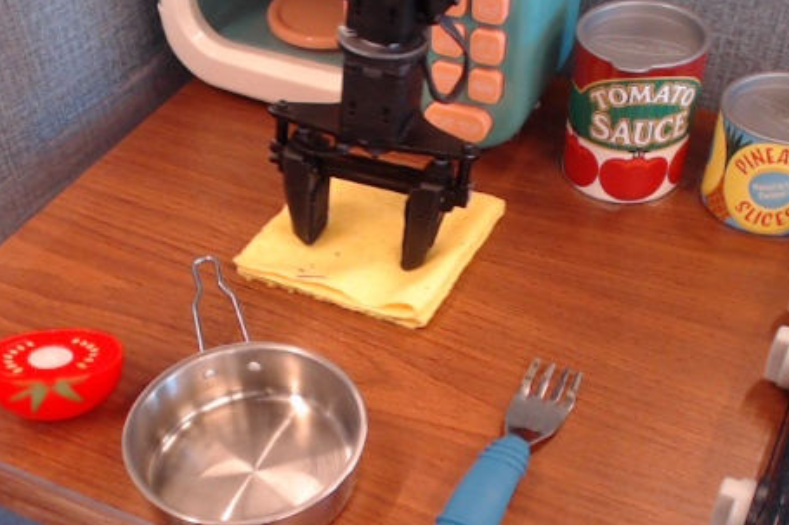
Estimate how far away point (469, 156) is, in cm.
49.2
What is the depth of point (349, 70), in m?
0.477
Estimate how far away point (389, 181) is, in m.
0.512
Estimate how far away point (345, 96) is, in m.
0.485
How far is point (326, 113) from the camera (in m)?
0.507
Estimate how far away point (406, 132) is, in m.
0.501
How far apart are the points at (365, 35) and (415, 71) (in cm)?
3.6
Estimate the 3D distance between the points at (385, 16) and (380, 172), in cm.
7.9
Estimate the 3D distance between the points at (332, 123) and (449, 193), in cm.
6.5
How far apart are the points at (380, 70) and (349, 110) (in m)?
0.026
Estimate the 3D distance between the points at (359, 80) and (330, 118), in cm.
3.1
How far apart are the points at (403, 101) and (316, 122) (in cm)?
4.4
